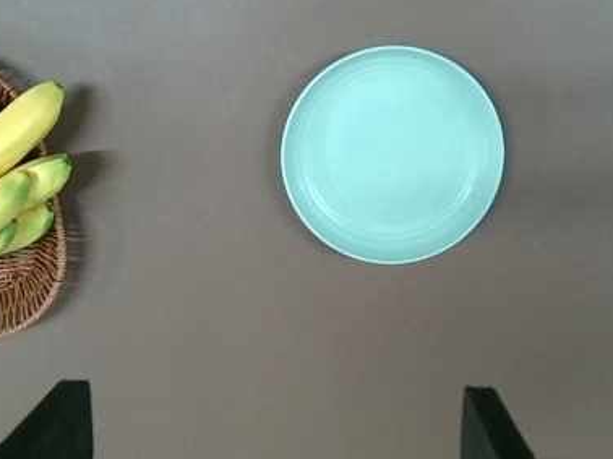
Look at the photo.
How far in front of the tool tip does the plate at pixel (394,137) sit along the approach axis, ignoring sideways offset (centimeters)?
Approx. 42 centimeters
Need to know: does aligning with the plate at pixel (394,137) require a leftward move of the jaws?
No
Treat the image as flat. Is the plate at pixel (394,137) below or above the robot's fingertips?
Above
